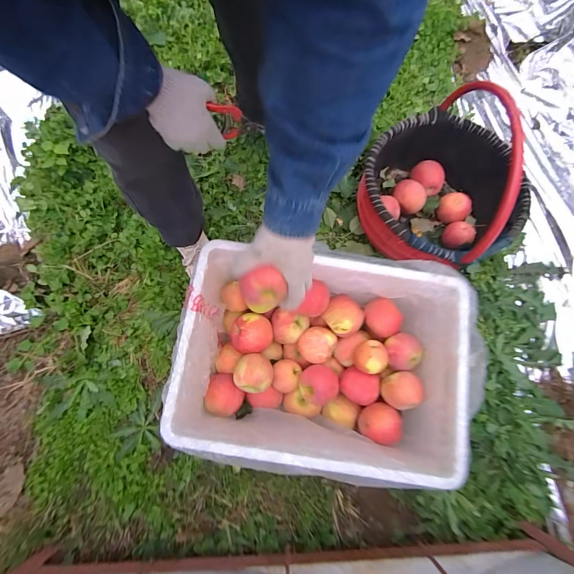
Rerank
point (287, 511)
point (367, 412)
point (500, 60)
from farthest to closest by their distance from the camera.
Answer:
point (500, 60), point (287, 511), point (367, 412)

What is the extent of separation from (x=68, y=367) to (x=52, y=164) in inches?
20.80

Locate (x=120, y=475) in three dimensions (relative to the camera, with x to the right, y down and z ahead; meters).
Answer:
(-0.376, 0.426, 0.714)

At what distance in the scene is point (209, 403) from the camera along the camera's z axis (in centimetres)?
65.7

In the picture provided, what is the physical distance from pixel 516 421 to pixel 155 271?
3.209ft

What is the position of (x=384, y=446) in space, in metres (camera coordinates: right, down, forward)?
(0.183, 0.301, 0.598)

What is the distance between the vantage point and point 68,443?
743 millimetres

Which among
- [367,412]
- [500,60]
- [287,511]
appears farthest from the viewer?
[500,60]

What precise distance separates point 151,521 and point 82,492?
0.562 feet

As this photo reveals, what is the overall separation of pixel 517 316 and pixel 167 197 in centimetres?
92.3

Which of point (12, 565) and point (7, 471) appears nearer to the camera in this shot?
point (12, 565)

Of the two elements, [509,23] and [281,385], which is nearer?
[281,385]

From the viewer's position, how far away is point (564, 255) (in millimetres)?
881

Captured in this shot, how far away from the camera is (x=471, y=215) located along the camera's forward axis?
34.59 inches

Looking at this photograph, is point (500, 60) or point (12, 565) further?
point (500, 60)

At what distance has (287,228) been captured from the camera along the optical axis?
0.39 m

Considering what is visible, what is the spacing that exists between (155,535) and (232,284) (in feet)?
1.83

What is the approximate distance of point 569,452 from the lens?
753 millimetres

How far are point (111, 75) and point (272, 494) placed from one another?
81.7cm

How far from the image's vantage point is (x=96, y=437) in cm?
74.2

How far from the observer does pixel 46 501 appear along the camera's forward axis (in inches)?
27.73

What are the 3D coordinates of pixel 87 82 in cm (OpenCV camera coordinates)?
(-21.6, -22.1, 34.3)

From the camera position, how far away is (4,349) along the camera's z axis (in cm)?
79.0
